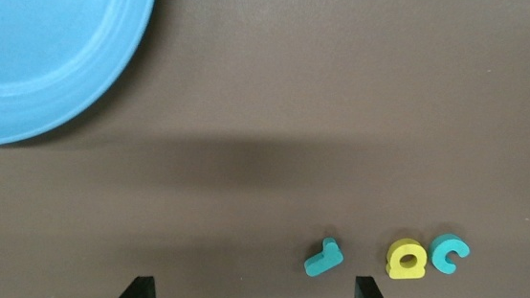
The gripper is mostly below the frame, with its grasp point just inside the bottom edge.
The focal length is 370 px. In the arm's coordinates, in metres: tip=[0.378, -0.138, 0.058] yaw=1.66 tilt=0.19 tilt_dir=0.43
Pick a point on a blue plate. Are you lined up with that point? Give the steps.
Blue plate: at (46, 17)
Spot straight below the gripper: (254, 219)
Gap right in the picture: about -0.102 m
Gap up in the picture: about 0.119 m
Picture right, in the arm's axes = (cos(yaw), sin(yaw)) = (cos(1.66), sin(1.66)) = (-0.089, 0.996)
Picture up, in the arm's axes = (-sin(yaw), cos(yaw)) = (-0.996, -0.089)
Move = gap right * picture right + gap up * picture up = -0.102 * (-0.089, 0.996) + 0.119 * (-0.996, -0.089) = (-0.109, -0.112) m
Target = tip + move = (0.378, -0.138) + (-0.109, -0.112) = (0.269, -0.250) m
Length of the move = sqrt((-0.109)^2 + (-0.112)^2) = 0.156 m
Lined up (within 0.02 m)? 0.156 >= 0.02, so no
